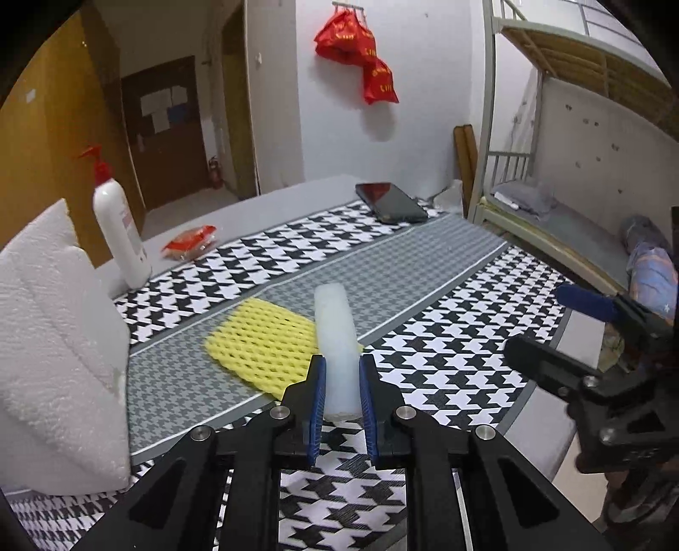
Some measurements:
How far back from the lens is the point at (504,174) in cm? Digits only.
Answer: 128.0
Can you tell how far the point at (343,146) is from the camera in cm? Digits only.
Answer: 127.4
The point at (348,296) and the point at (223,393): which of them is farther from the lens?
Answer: point at (348,296)
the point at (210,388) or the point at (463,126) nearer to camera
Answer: point at (210,388)
